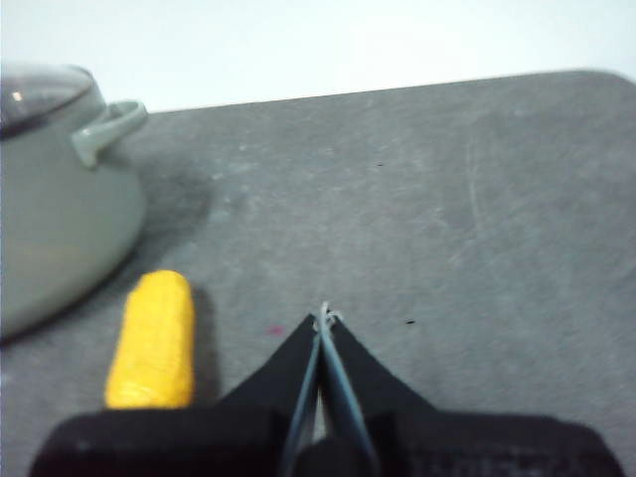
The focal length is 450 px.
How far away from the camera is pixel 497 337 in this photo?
0.899 ft

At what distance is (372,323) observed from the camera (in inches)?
11.63

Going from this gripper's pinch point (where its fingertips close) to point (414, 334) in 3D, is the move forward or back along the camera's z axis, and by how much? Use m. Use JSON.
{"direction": "forward", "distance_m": 0.149}

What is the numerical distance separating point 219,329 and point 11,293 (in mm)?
132

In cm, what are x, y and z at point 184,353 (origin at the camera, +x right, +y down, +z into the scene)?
(-8.0, 6.6, 25.5)

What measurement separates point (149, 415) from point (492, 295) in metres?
0.283

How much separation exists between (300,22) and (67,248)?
1.684 ft

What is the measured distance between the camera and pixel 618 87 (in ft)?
2.025

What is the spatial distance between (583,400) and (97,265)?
0.322 metres

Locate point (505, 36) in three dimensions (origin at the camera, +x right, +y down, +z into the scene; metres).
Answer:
(0.270, -0.303, 0.679)

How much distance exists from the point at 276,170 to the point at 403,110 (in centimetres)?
22.7

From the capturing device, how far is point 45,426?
0.838 ft

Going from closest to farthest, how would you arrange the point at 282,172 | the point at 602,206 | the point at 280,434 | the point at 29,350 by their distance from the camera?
the point at 280,434
the point at 29,350
the point at 602,206
the point at 282,172

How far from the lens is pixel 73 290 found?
318 millimetres

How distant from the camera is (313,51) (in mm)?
698

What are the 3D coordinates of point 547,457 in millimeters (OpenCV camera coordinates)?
(27, 27, 54)

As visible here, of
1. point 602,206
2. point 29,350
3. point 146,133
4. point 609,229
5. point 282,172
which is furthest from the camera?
point 146,133

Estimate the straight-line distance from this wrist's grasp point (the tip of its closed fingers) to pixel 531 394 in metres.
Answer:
0.163

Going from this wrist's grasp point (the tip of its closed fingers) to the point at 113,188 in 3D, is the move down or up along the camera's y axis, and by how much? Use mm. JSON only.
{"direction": "up", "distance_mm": 62}

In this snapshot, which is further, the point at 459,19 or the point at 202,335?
the point at 459,19

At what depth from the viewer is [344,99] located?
27.74 inches

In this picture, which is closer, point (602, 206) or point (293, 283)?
point (293, 283)

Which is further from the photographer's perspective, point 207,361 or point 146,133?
point 146,133

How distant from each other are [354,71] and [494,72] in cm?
22.1

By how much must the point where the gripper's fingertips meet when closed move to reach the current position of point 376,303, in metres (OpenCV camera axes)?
(0.035, 0.021, 0.177)

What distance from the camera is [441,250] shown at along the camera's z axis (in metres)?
0.352

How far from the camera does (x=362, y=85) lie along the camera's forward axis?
0.727 metres
